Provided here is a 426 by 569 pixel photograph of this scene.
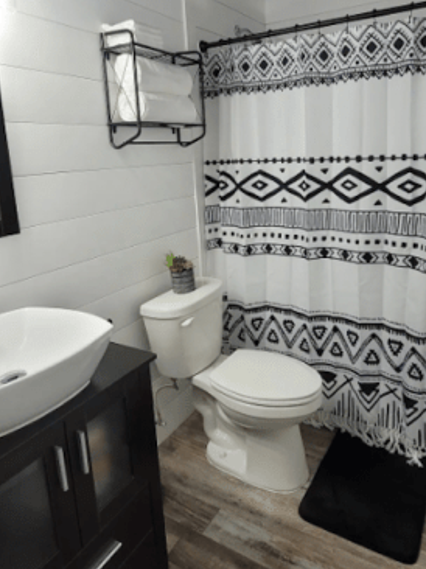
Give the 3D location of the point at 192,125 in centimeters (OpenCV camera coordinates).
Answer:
(-9, -71, 180)

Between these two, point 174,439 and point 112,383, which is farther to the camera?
point 174,439

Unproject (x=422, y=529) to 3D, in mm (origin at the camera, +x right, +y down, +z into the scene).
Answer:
(761, 863, 1636)

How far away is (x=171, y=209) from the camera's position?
1.98 meters

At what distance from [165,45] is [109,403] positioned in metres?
1.47

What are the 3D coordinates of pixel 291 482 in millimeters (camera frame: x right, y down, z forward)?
(326, 778, 1844)

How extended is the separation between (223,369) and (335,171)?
0.97 metres

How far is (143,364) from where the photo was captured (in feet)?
4.20

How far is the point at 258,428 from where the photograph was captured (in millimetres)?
1765

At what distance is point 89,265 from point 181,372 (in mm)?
607

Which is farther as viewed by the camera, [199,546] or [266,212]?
[266,212]

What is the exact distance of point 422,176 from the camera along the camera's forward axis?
1.58 m

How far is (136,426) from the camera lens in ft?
4.31

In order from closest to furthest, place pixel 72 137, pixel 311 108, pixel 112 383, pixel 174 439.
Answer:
1. pixel 112 383
2. pixel 72 137
3. pixel 311 108
4. pixel 174 439

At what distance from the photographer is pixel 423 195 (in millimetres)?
1592

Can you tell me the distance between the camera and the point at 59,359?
3.29 ft

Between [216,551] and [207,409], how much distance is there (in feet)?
1.76

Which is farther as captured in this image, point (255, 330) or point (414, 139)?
point (255, 330)

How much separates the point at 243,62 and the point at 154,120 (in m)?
0.59

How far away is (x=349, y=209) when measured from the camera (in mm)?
1788

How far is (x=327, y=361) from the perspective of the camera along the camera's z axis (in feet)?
6.79

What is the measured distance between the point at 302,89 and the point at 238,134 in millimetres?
369

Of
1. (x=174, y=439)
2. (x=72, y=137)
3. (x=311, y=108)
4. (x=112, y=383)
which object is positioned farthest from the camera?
(x=174, y=439)
